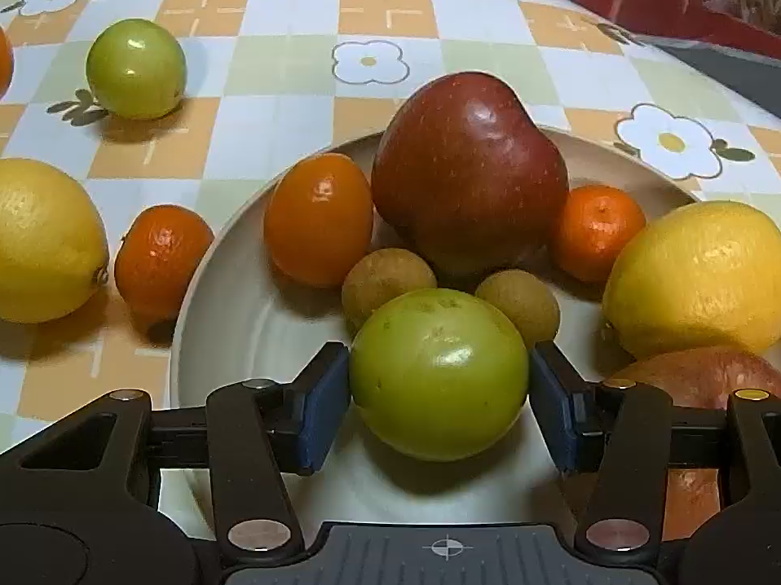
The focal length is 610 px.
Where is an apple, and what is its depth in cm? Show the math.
Position in the image: (468, 165)
Edge pixels: (405, 101), (530, 260)
Span in the image = √((530 - 405)² + (260 - 101)²) = 202 px
Actual span ≈ 6.4 cm
Distance from the camera = focal length · actual span / span in the image = 610 · 6.4 / 202 = 19.3 cm
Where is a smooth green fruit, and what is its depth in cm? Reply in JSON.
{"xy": [439, 373], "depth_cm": 12.8}
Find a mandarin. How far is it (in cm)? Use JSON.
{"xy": [161, 260], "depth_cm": 17.3}
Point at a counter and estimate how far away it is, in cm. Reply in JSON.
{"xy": [468, 2], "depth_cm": 35.3}
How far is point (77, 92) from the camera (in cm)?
26.7
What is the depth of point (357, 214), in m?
0.185
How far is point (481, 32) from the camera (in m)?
0.330
